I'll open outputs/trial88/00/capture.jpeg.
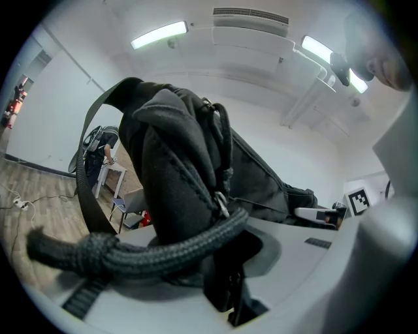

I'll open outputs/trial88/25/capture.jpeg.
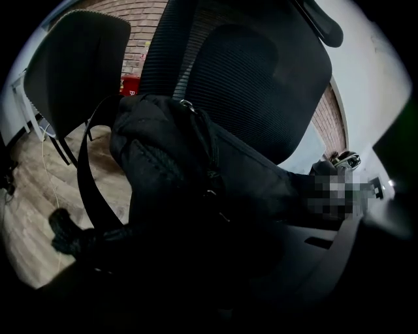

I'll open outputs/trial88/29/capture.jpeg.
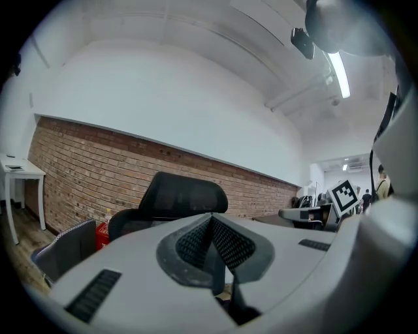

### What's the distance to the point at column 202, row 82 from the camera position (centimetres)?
100 centimeters from the camera.

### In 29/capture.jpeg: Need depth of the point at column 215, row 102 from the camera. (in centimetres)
About 105 centimeters from the camera.

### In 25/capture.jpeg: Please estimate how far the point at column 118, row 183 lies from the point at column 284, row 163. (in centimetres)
Straight line: 105 centimeters.

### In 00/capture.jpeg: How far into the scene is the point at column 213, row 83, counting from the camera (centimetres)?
That's 164 centimeters.

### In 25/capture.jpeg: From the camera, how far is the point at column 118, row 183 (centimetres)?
It's about 50 centimeters away.

